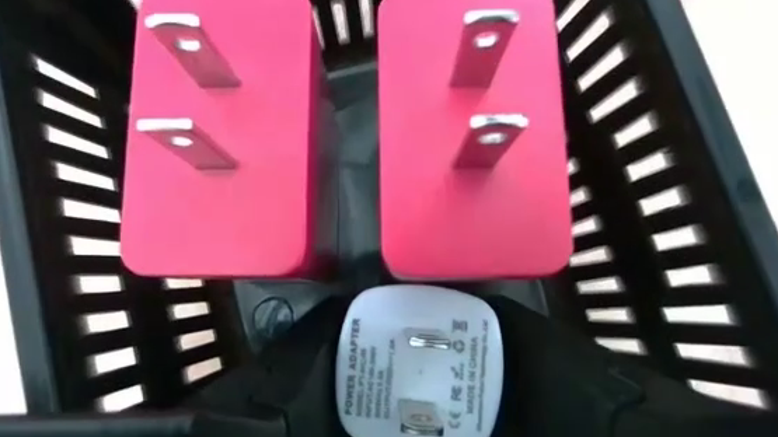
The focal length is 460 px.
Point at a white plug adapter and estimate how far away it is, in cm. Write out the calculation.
Pixel: (419, 371)
Edge pixels: (335, 366), (502, 375)
Apparent size = sqrt((502 - 335)**2 + (375 - 366)**2) = 167 px
Real size ~ 2.9 cm
Depth = focal length * real size / apparent size = 460 * 2.9 / 167 = 8.0 cm
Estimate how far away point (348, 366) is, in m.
0.080
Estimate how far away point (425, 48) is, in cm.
6.4
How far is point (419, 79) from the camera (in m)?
0.063
